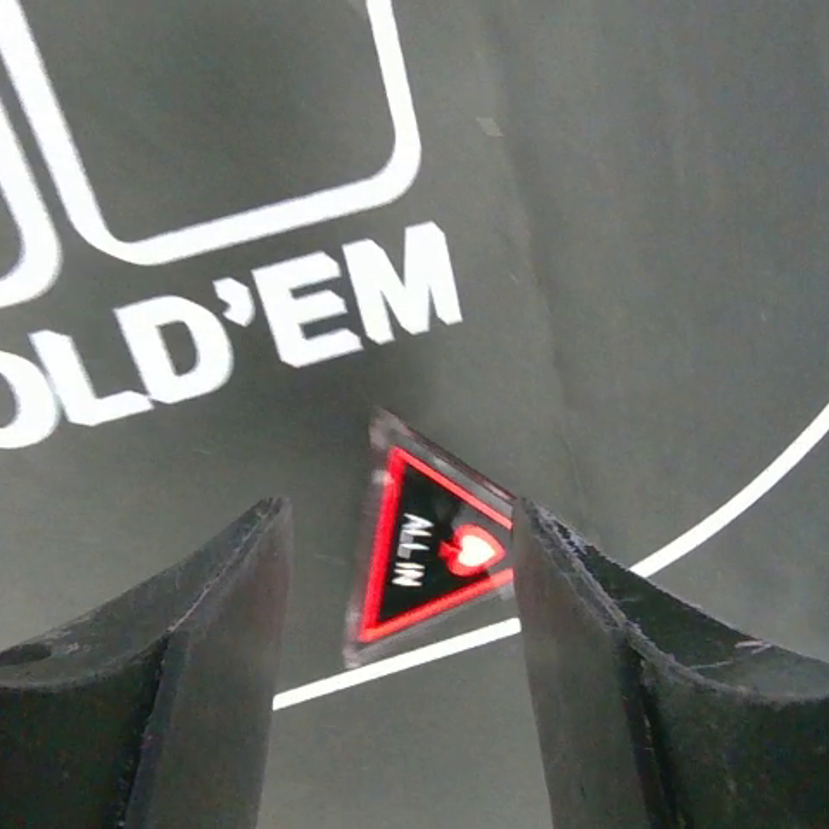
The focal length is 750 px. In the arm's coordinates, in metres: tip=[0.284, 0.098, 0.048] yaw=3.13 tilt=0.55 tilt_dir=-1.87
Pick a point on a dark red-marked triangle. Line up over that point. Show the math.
Dark red-marked triangle: pixel (437, 548)
Going straight down, the gripper lands at: (371, 483)
Error right in the picture ≈ 0.016 m
Error up in the picture ≈ -0.018 m
Picture right, in the arm's axes = (cos(yaw), sin(yaw)) = (cos(3.13), sin(3.13)) = (-1.000, 0.012)
Picture up, in the arm's axes = (-sin(yaw), cos(yaw)) = (-0.012, -1.000)
Move = error right * picture right + error up * picture up = 0.016 * (-1.000, 0.012) + (-0.018) * (-0.012, -1.000) = (-0.016, 0.018) m
Goal = tip + move = (0.284, 0.098) + (-0.016, 0.018) = (0.268, 0.116) m
Distance to move = sqrt((-0.016)^2 + 0.018^2) = 0.024 m
Already lined up (within 0.02 m)? 0.024 >= 0.02, so no
